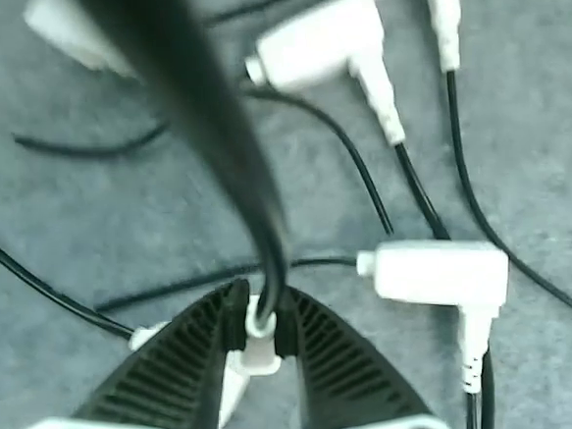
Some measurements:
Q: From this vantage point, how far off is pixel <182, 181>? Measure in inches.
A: About 8.3 in.
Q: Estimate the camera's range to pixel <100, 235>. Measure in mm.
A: Around 219 mm.
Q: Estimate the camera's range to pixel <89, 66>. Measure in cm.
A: It's about 20.6 cm away.
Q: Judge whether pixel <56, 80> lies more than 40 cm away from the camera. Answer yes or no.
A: no
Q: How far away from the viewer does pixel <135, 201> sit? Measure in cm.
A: I'd estimate 21.5 cm.
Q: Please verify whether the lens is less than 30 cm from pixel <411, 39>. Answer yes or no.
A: yes
